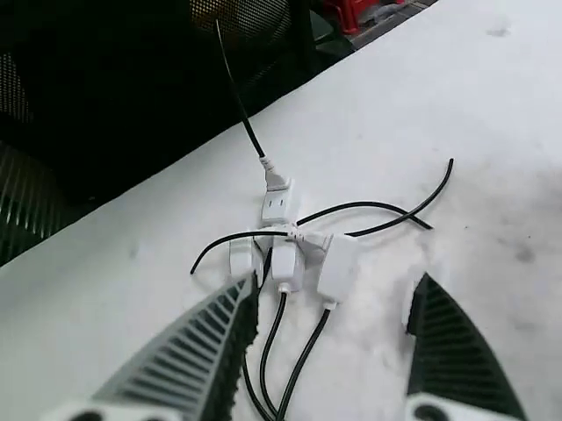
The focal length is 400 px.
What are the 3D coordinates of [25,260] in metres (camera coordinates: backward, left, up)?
(-0.512, 0.330, -0.064)

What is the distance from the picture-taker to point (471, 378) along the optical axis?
83 mm

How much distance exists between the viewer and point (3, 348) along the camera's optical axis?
0.42m

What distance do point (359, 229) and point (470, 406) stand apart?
264 millimetres

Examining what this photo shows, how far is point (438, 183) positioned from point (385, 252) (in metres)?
0.08

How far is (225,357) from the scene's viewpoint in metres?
0.09

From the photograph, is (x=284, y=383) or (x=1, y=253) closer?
(x=284, y=383)

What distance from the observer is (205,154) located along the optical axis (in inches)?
19.50

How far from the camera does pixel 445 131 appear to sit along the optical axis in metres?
0.37

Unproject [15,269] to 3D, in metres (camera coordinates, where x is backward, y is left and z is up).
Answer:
(-0.509, 0.341, -0.076)

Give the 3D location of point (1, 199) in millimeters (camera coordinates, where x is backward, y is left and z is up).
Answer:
(-927, 655, 26)

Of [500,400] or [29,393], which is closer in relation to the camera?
[500,400]

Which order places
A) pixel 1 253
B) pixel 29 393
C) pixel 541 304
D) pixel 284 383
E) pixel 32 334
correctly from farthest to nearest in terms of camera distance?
1. pixel 1 253
2. pixel 32 334
3. pixel 29 393
4. pixel 284 383
5. pixel 541 304

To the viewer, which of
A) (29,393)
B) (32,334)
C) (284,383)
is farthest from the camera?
(32,334)

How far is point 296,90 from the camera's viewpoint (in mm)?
503

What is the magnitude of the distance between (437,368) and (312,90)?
0.44 meters

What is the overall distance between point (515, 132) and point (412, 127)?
3.47 inches

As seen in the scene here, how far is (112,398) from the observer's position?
0.257 ft

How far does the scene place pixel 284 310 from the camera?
0.32 m

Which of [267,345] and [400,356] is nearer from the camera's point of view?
[400,356]

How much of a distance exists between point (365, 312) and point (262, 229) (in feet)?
0.37

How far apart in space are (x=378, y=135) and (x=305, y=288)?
177 mm

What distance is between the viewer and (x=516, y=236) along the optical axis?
0.924 feet
